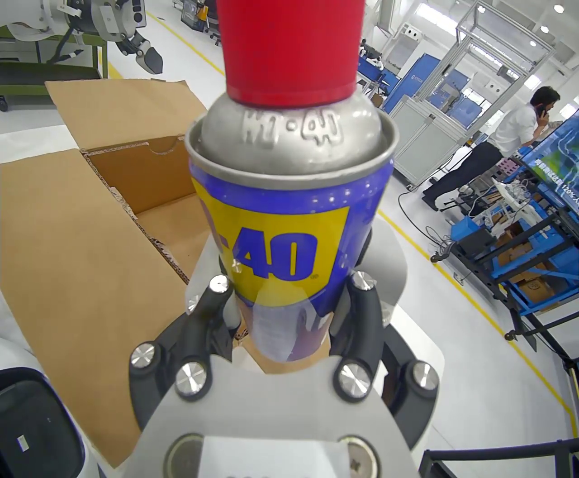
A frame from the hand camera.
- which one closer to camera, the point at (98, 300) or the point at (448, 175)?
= point at (98, 300)
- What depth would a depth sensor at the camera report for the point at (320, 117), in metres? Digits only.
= 0.05
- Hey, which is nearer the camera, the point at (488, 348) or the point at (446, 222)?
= point at (488, 348)
